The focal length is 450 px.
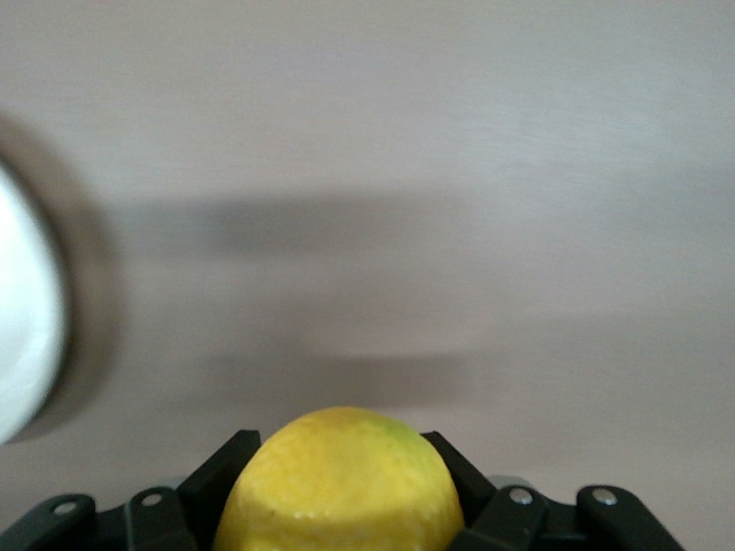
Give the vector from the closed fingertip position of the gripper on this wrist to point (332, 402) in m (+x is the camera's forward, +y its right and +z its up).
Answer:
(0.074, -0.009, -0.007)

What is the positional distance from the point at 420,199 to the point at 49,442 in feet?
0.83

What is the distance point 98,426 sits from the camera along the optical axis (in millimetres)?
252

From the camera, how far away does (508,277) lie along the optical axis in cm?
21.6

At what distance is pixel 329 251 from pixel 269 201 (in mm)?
38

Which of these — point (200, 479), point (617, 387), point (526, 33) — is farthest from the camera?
point (617, 387)

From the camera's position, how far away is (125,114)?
0.21 m

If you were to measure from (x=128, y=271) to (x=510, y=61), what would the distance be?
213mm

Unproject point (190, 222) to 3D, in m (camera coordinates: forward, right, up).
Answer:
(0.222, -0.090, 0.028)

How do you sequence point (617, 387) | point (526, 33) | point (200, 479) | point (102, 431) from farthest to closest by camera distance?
point (102, 431) > point (617, 387) > point (526, 33) > point (200, 479)

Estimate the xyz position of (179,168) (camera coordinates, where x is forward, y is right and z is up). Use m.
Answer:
(0.216, -0.093, 0.053)

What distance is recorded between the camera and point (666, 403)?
0.22 m

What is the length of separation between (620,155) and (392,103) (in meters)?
0.11

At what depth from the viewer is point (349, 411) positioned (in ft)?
0.42

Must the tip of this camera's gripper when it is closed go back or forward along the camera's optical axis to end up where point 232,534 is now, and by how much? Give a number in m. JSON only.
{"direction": "back", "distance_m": 0.060}

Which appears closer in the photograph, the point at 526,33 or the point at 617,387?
the point at 526,33

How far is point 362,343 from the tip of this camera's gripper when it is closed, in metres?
0.07

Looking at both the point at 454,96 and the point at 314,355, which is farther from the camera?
the point at 314,355

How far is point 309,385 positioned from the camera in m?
0.24

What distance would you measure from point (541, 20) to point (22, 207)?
0.867 feet

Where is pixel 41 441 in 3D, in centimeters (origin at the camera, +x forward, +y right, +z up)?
(25.8, -19.2, -9.6)

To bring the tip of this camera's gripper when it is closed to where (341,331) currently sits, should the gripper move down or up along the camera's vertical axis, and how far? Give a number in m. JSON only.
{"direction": "up", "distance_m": 0.032}

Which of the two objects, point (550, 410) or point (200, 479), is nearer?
point (200, 479)

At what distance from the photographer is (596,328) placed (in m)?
0.22

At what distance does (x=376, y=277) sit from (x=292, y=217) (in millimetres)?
50

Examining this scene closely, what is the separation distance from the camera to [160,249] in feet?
0.74

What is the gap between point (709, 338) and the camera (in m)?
0.22
